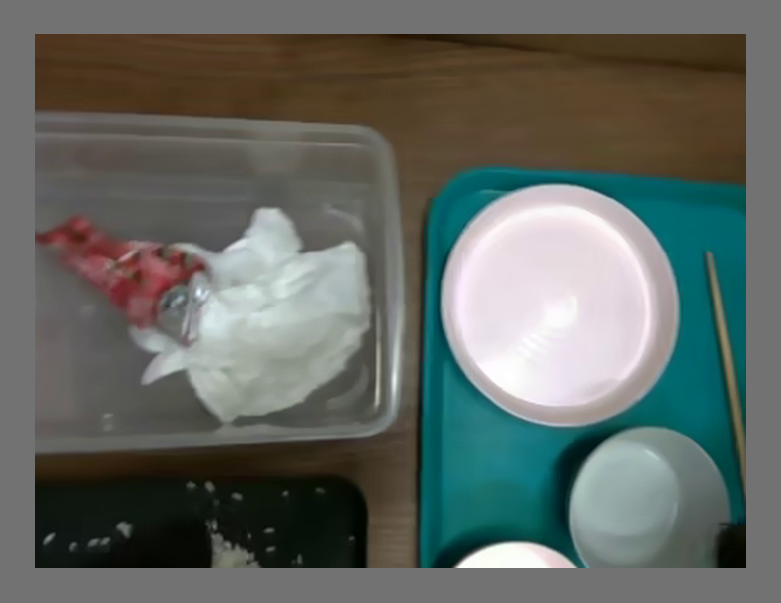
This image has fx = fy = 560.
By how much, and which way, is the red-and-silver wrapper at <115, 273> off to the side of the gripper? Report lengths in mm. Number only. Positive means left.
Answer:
228
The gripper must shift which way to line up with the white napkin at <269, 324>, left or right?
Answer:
left
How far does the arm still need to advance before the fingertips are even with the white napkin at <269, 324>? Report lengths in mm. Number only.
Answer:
275
